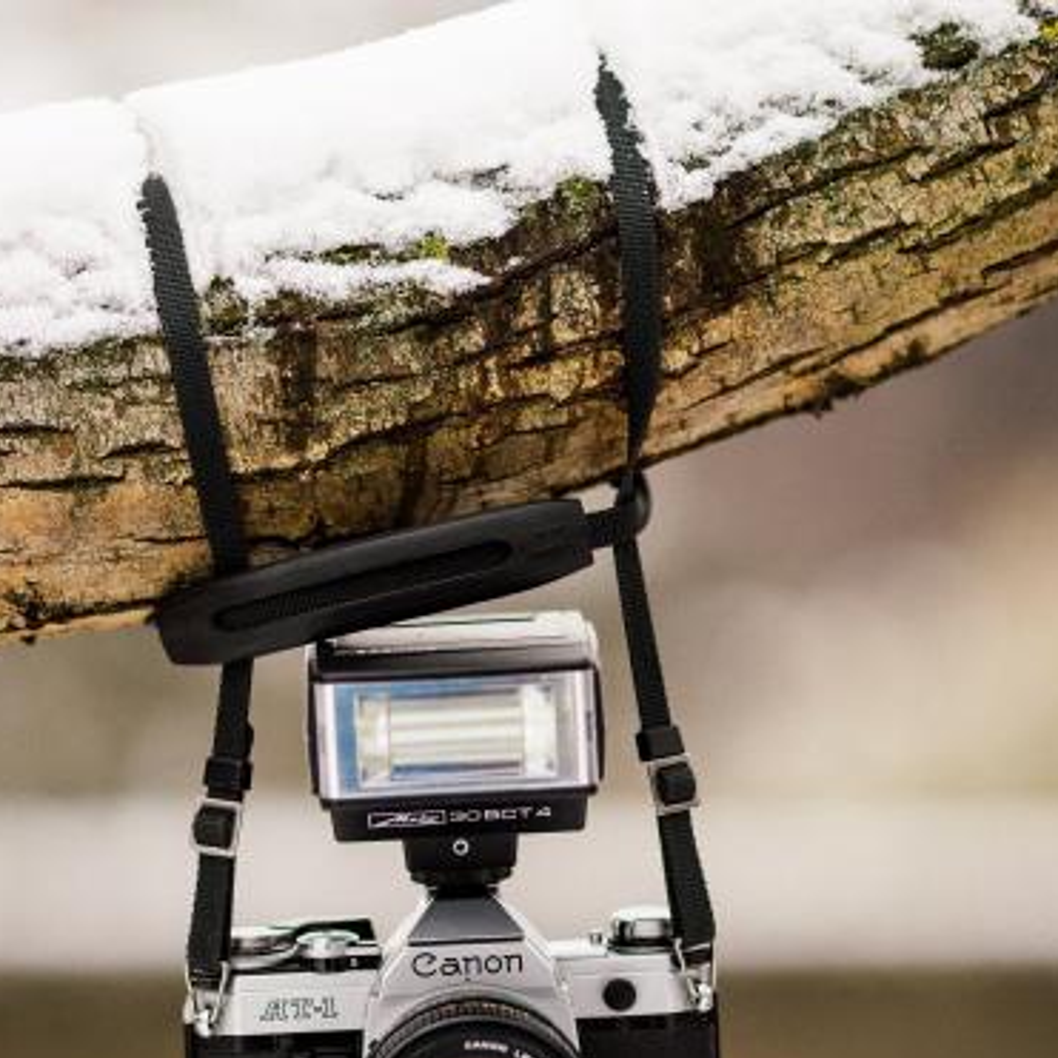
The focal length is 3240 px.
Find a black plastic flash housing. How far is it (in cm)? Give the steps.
Pixel: (457, 725)
Edges: (309, 745), (600, 708)
Size in pixels = √((600 − 309)² + (745 − 708)²) = 293 px
Real size ≈ 7.6 cm
Depth = focal length × real size ÷ size in pixels = 3240 × 7.6 ÷ 293 = 84.0 cm
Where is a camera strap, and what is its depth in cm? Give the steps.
Pixel: (406, 568)
Edges: (209, 1022), (603, 64)
Size in pixels = √((603 − 209)² + (1022 − 64)²) = 1036 px
Real size ≈ 25.4 cm
Depth = focal length × real size ÷ size in pixels = 3240 × 25.4 ÷ 1036 = 79.4 cm
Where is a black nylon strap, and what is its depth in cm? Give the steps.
Pixel: (605, 534)
Edges: (221, 979), (605, 64)
Size in pixels = √((605 − 221)² + (979 − 64)²) = 992 px
Real size ≈ 25.1 cm
Depth = focal length × real size ÷ size in pixels = 3240 × 25.1 ÷ 992 = 82.0 cm
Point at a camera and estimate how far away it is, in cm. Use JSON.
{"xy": [460, 985], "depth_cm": 86.4}
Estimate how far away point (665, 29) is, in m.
0.79
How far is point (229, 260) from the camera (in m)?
0.77
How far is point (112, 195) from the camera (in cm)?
77.4
